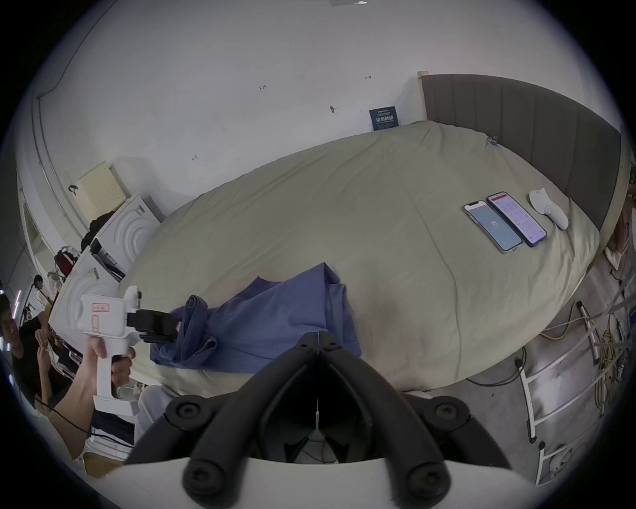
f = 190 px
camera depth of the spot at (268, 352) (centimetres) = 24.1
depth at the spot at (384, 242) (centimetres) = 33.3
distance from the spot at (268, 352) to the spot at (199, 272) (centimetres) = 35.0
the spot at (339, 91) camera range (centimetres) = 82.9
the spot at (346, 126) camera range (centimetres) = 98.9
